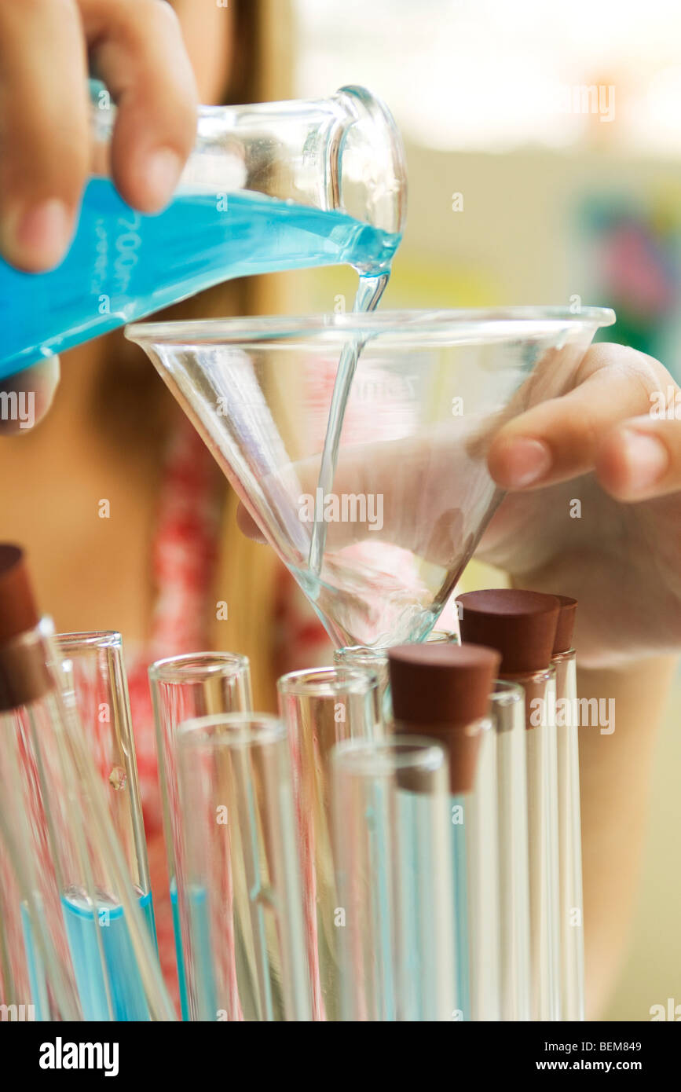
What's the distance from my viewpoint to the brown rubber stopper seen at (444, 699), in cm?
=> Its depth is about 27.0 centimetres.
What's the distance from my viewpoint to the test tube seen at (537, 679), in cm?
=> Its depth is about 30.0 centimetres.
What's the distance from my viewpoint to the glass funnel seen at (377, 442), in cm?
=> Its depth is about 34.9 centimetres.
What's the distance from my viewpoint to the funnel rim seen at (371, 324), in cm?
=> Its depth is about 30.5 centimetres.
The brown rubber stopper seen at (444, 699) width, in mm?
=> Just about 18 millimetres.
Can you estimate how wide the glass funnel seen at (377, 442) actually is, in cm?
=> Maybe 7.9 centimetres.
